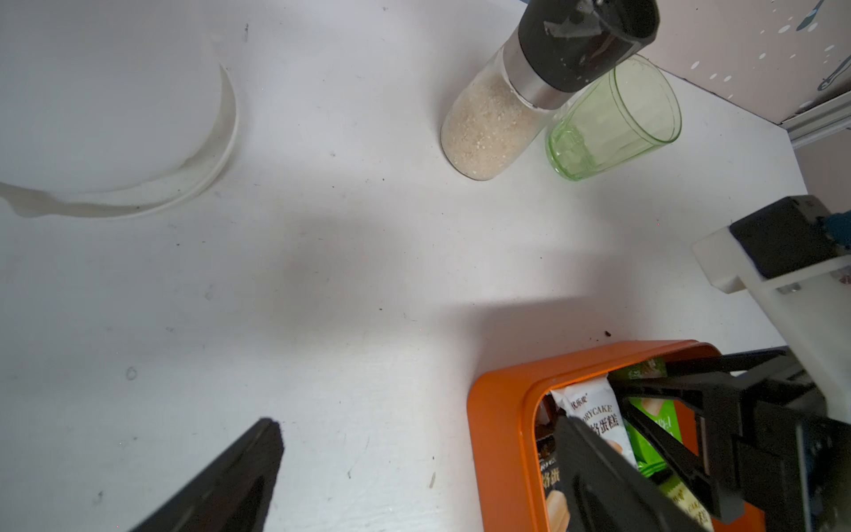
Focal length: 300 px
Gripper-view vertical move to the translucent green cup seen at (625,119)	up
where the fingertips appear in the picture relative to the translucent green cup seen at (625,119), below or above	below
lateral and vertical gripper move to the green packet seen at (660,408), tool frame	0.167 meters right; 0.091 meters down
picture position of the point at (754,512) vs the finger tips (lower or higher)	lower
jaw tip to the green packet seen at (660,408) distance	0.206 meters
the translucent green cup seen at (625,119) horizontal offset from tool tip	0.146 meters right
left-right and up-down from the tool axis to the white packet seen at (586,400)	0.103 meters right; 0.068 meters down
